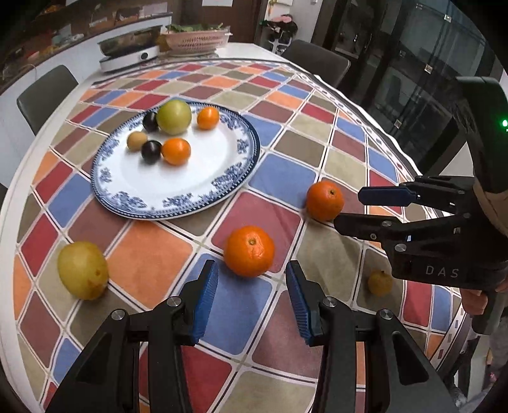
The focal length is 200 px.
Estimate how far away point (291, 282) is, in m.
0.103
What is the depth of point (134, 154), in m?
0.207
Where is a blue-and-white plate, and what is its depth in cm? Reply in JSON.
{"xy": [135, 190], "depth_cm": 17.7}
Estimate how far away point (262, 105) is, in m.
0.316
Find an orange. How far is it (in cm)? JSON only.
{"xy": [249, 251], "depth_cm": 13.6}
